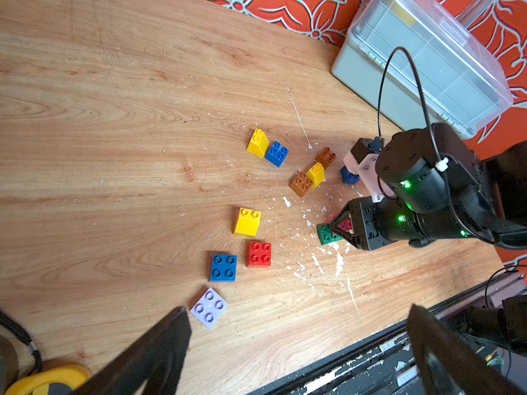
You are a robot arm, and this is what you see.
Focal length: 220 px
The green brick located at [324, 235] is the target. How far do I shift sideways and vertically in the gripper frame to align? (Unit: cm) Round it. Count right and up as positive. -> [5, -15]
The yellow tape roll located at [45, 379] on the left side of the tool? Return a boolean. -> true
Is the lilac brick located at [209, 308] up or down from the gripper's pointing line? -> down
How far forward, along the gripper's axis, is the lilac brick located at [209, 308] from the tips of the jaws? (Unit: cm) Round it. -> 12
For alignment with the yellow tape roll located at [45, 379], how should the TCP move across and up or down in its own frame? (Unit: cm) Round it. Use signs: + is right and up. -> [-22, -14]
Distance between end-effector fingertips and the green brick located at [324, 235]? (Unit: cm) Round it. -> 30
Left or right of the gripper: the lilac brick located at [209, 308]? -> left
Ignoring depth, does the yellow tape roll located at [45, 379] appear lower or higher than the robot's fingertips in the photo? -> lower
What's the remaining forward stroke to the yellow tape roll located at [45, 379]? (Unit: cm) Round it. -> 4
